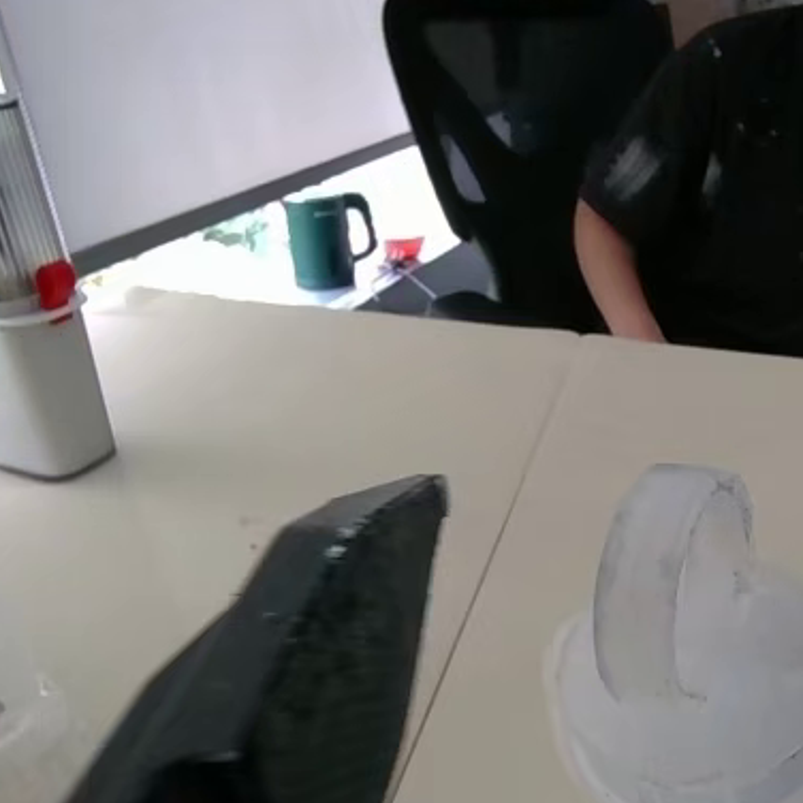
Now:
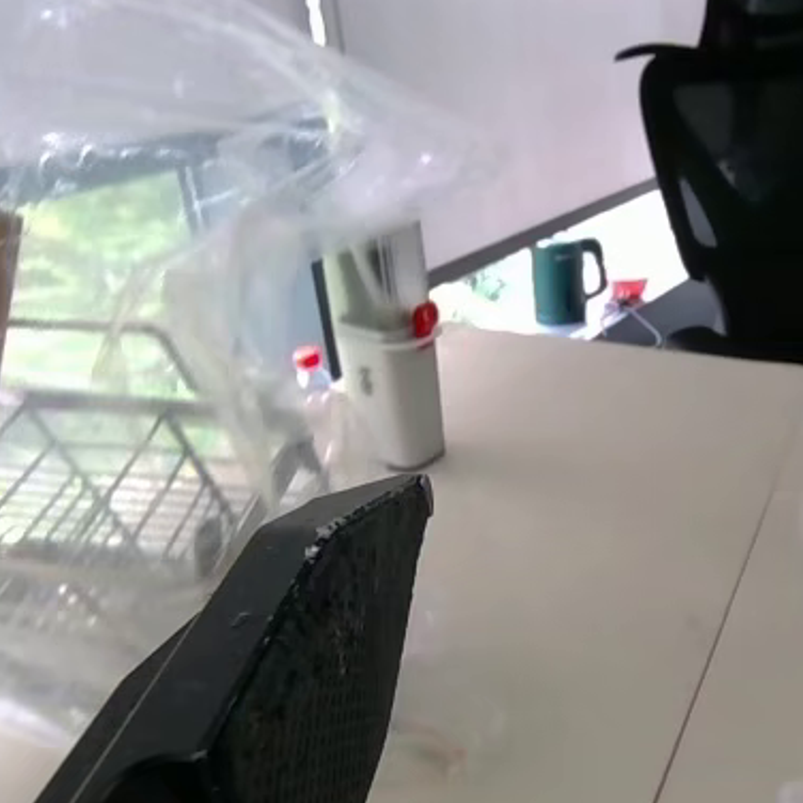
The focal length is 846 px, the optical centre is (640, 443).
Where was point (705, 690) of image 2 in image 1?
[418, 736]
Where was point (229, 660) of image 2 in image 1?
on the gripper
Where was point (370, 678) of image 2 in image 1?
on the gripper
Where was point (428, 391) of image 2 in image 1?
[75, 377]
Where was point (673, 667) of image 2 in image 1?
hidden
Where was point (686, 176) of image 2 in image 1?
[445, 123]
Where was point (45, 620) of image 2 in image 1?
out of view
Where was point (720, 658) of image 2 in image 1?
[440, 691]
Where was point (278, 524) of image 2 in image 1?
on the gripper
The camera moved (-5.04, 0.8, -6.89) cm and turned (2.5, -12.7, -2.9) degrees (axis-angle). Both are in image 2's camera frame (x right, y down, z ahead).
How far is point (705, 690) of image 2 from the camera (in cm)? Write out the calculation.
Same point in image 1: (418, 736)
Lens distortion: small
Corrected for the turn = (418, 736) rotated by (-2.5, 12.7, 2.9) degrees = (593, 760)
Shift in x = 593 - 705 = -112 px
Pixels from centre = 593 - 640 = -47 px
Depth = (focal length · move right - pixels from centre · move ahead) / shift = (846 · (-5.04) - (-47) · (-6.89)) / (-112) = (-4263.84 - 323.83) / (-112) = -4587.67 / (-112) = 41.0 cm
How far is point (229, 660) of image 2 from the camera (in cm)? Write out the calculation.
Same point in image 1: it moves with the camera, so can't triangulate
Depth ≈ 6.1 cm
